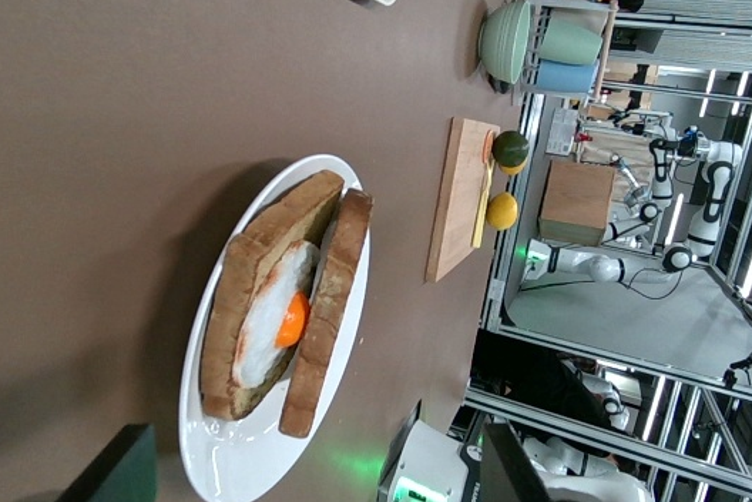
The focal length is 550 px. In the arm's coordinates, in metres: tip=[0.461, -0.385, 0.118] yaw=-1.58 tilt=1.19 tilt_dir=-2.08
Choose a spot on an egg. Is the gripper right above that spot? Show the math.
Egg: pixel (272, 327)
Spot straight below the gripper: (31, 323)
Gap right in the image ≈ 0.089 m
Gap up in the image ≈ -0.057 m
Image right, in the arm's axes = (cos(yaw), sin(yaw)) = (cos(-1.58), sin(-1.58)) = (-0.009, -1.000)
Image up, in the arm's axes = (-sin(yaw), cos(yaw)) = (1.000, -0.009)
Move = gap right × image right + gap up × image up = 0.089 × (-0.009, -1.000) + (-0.057) × (1.000, -0.009) = (-0.058, -0.088) m
Goal = tip + move = (0.461, -0.385) + (-0.058, -0.088) = (0.403, -0.473) m
Distance to move = √((-0.058)² + (-0.088)²) = 0.105 m
Lined up (within 0.02 m)? 0.105 ≥ 0.02, so no
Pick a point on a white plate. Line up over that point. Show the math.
White plate: pixel (234, 461)
Spot straight below the gripper: (31, 323)
Gap right in the image ≈ 0.068 m
Gap up in the image ≈ -0.160 m
Image right, in the arm's axes = (cos(yaw), sin(yaw)) = (cos(-1.58), sin(-1.58)) = (-0.009, -1.000)
Image up, in the arm's axes = (-sin(yaw), cos(yaw)) = (1.000, -0.009)
Move = gap right × image right + gap up × image up = 0.068 × (-0.009, -1.000) + (-0.160) × (1.000, -0.009) = (-0.161, -0.067) m
Goal = tip + move = (0.461, -0.385) + (-0.161, -0.067) = (0.300, -0.452) m
Distance to move = √((-0.161)² + (-0.067)²) = 0.174 m
Lined up before moving (within 0.02 m)? 0.174 ≥ 0.02, so no
